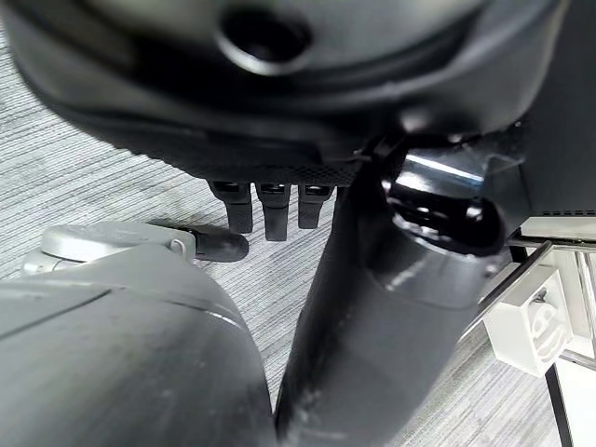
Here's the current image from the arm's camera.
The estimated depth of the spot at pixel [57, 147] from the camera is 52 cm.
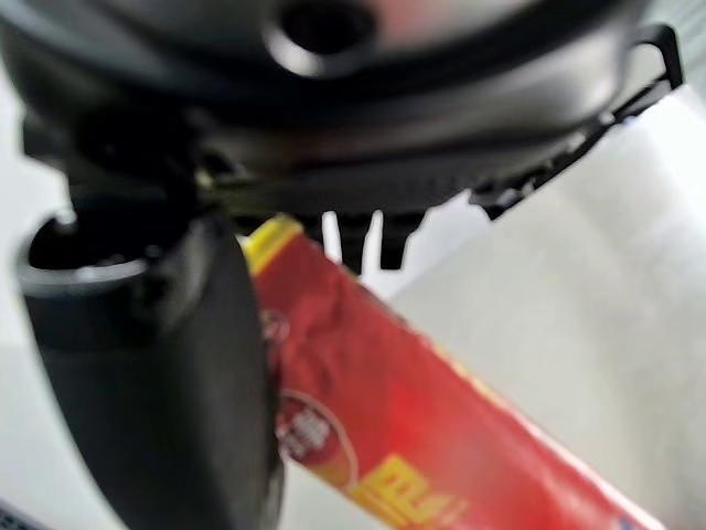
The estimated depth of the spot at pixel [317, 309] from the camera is 10 cm.
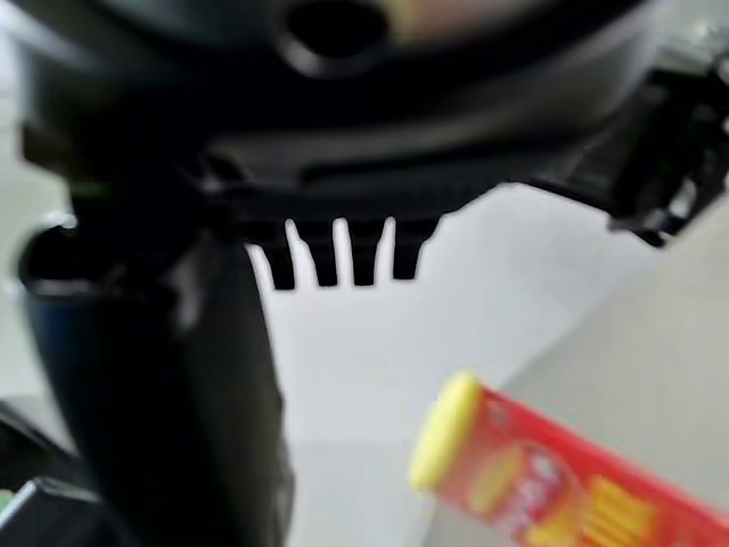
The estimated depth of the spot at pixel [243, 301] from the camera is 7 cm.
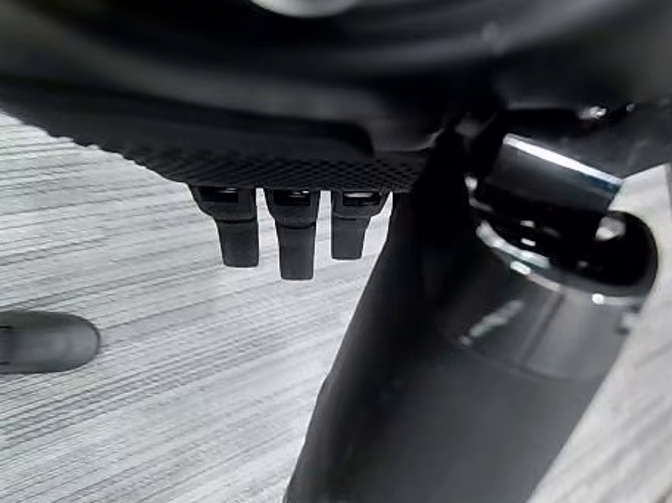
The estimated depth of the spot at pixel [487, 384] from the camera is 6 cm.
